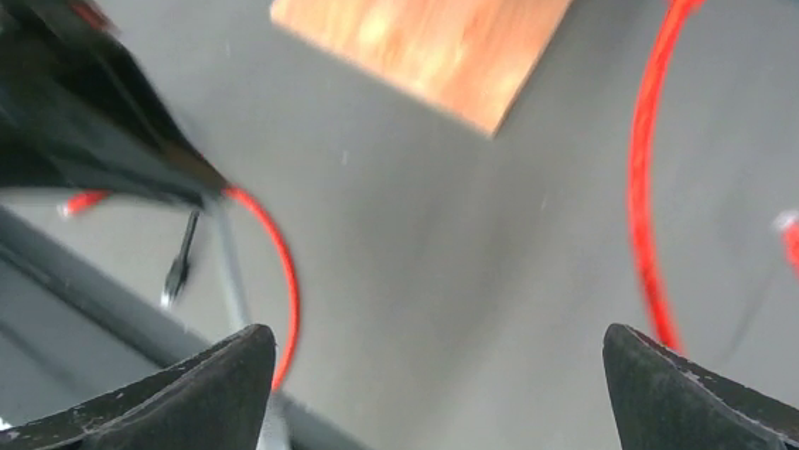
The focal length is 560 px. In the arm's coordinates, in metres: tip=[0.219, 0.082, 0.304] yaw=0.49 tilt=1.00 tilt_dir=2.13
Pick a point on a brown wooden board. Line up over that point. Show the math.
Brown wooden board: at (447, 7)
Where the gripper would land: (481, 331)
Offset right in the picture ≈ -0.027 m
Offset up in the picture ≈ 0.264 m
Picture right, in the arm's axes = (cos(yaw), sin(yaw)) = (cos(0.49), sin(0.49)) = (0.882, 0.471)
Picture up, in the arm's axes = (-sin(yaw), cos(yaw)) = (-0.471, 0.882)
Move = offset right · picture right + offset up · picture up = -0.027 · (0.882, 0.471) + 0.264 · (-0.471, 0.882) = (-0.148, 0.220) m
Goal = tip + move = (0.219, 0.082) + (-0.148, 0.220) = (0.071, 0.302) m
Distance to move = √((-0.148)² + 0.220²) = 0.265 m
Lined up already (within 0.02 m)? 0.265 ≥ 0.02, so no
